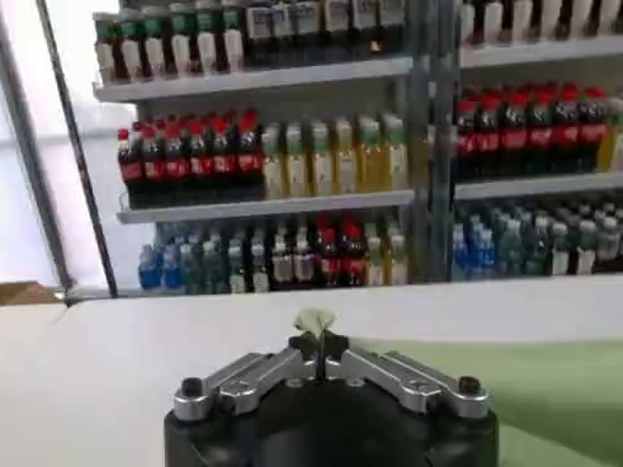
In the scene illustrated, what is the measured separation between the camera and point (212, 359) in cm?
43.5

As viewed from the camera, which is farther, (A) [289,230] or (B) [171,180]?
(A) [289,230]

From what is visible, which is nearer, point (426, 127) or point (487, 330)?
point (487, 330)

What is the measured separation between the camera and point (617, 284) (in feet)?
1.736

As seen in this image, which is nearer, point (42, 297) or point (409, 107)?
point (409, 107)

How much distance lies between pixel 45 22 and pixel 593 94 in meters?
1.476

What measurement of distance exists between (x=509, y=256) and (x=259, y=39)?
3.182 ft

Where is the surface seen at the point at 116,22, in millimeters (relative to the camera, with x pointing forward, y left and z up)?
(1120, 535, 577)

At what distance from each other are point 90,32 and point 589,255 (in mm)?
1906

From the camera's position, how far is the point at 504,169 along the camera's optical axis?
1.253m

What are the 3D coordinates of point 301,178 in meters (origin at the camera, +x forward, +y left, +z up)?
(1.229, 0.031, 0.161)

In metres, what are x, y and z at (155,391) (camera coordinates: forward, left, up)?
(0.394, 0.151, -0.152)

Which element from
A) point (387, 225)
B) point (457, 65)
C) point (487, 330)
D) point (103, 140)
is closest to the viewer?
point (487, 330)

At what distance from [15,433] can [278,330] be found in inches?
10.41

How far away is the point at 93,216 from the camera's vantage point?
3.833ft

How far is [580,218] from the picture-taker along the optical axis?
133.4 centimetres

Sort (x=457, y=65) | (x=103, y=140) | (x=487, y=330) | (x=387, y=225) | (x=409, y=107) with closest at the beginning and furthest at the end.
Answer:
1. (x=487, y=330)
2. (x=457, y=65)
3. (x=409, y=107)
4. (x=387, y=225)
5. (x=103, y=140)

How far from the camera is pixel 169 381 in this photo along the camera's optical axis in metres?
0.407

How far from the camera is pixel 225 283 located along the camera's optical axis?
1321mm

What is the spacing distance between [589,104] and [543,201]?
372mm

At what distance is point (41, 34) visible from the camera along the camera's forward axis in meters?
1.657

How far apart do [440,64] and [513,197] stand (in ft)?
2.072

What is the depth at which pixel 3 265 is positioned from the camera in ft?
6.466
